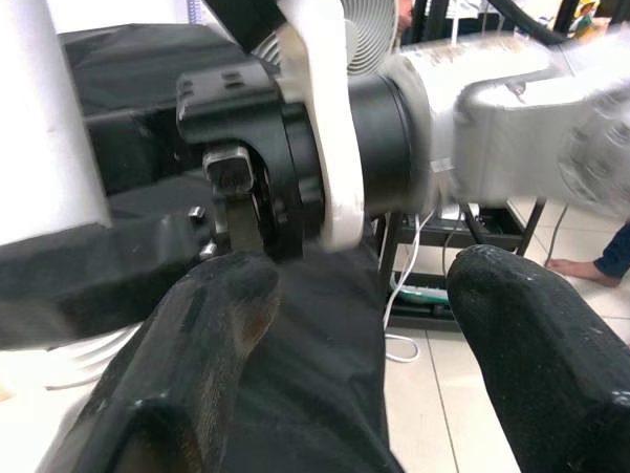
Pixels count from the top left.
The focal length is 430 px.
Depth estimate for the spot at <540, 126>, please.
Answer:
Somewhere near 11.5 centimeters.
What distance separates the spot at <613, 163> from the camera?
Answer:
The depth is 11.2 centimeters.
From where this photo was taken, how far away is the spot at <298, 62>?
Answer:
I'd estimate 11.2 centimeters.
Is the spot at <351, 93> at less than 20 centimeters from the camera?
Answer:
Yes
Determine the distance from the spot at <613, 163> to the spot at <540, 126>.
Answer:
The distance is about 2.2 centimeters.
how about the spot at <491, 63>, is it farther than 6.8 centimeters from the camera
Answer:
Yes
